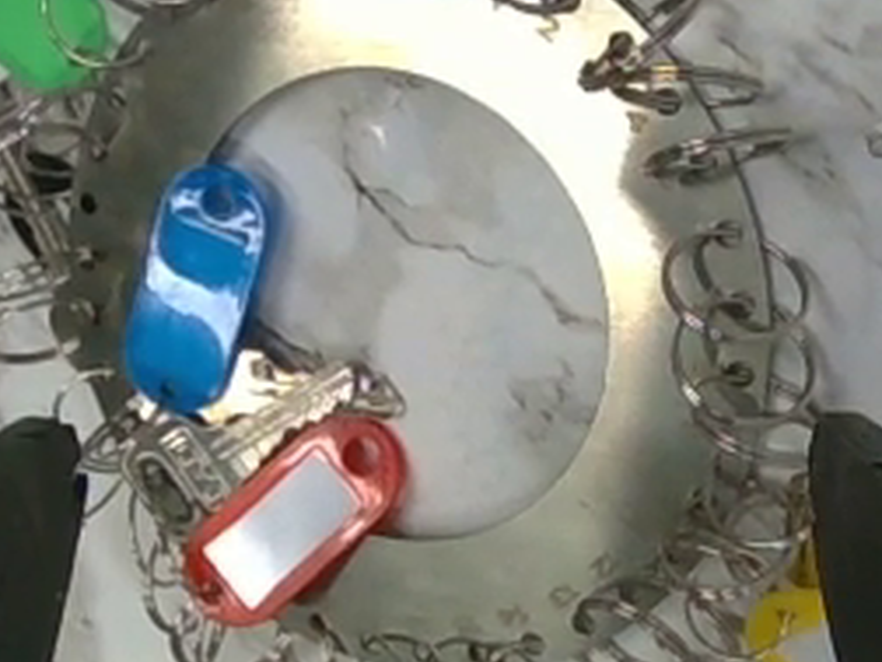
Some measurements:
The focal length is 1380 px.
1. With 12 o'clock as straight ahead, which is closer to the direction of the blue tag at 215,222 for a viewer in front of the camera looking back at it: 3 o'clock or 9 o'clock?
3 o'clock
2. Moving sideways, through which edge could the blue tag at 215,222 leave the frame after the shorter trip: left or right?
Left
